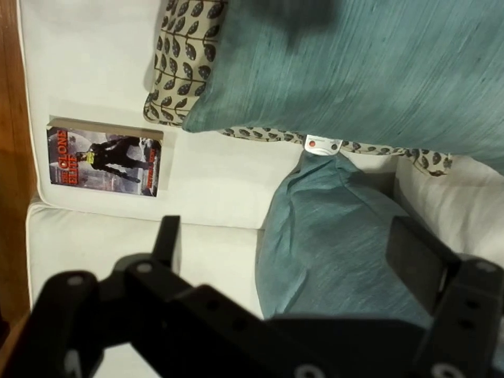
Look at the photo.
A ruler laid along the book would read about 17.0 centimeters.
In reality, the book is 10.9 centimeters wide.
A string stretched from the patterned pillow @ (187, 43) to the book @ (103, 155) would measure 24.2 centimeters.
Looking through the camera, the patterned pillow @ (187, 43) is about 43.8 centimeters away.
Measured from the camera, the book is 60.0 centimeters away.
